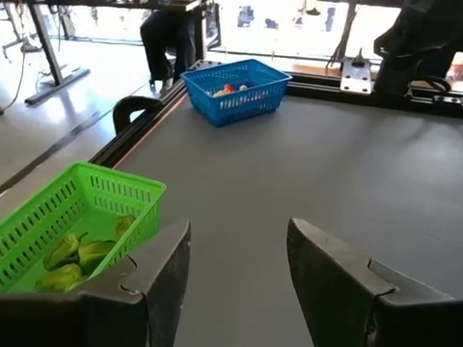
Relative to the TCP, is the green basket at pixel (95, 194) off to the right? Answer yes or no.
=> no
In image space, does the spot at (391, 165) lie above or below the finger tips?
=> The spot at (391, 165) appears above the finger tips in the image.
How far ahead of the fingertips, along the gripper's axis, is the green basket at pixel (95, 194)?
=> Still 21.8 cm.
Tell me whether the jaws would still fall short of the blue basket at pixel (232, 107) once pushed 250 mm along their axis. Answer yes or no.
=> yes
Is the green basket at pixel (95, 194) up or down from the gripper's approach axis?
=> The gripper should go down.
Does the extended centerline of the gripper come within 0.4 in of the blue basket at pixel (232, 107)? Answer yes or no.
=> no
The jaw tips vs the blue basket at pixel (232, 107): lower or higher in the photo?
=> The jaw tips are lower in the photo.
